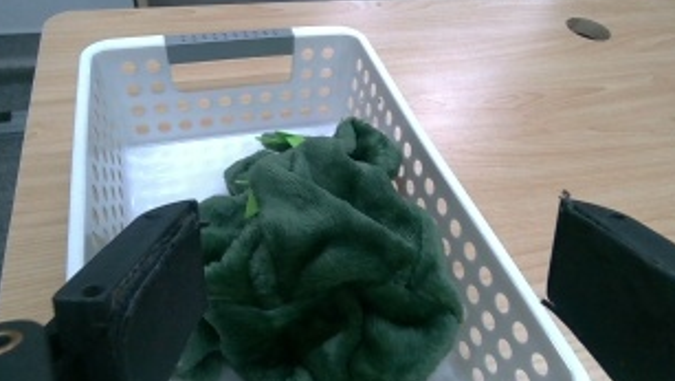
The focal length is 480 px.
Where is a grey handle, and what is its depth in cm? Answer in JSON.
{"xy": [258, 42], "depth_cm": 29.9}
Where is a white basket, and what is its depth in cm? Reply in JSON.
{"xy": [161, 133], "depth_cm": 32.2}
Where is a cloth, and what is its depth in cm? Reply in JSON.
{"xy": [333, 316], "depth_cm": 21.6}
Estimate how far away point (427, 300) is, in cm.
20.1
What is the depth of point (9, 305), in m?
0.24
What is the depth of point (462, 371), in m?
0.24
